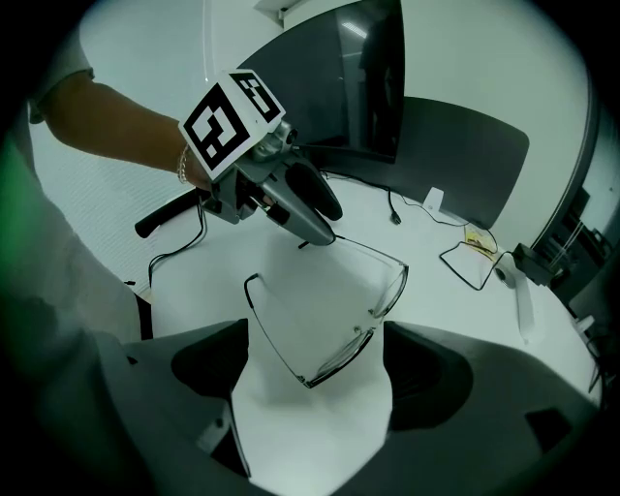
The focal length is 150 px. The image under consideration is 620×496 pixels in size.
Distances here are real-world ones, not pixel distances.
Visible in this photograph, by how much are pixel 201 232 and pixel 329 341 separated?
0.340m

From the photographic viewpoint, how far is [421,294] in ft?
0.534

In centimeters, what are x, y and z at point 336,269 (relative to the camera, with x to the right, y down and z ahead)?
(3.4, 3.0, 20.1)

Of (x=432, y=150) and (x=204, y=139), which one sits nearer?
(x=204, y=139)

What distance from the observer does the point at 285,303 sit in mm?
168

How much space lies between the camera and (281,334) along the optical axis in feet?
0.465

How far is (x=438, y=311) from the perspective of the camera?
0.142 m

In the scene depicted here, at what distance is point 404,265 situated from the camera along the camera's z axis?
199 millimetres

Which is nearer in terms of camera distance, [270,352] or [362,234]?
[270,352]

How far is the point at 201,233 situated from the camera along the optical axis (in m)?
0.287

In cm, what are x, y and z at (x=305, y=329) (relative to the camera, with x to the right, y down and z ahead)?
(-0.7, 8.8, 14.5)

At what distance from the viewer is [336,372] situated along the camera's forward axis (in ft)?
0.368

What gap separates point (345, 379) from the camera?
0.107m

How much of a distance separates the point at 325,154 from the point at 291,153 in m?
0.389

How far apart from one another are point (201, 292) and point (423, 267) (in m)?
0.337

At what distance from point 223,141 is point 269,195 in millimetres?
60

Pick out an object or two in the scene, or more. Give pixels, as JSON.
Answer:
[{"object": "glasses", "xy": [340, 362]}]

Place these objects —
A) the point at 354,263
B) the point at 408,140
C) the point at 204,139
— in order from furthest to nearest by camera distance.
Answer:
1. the point at 408,140
2. the point at 354,263
3. the point at 204,139
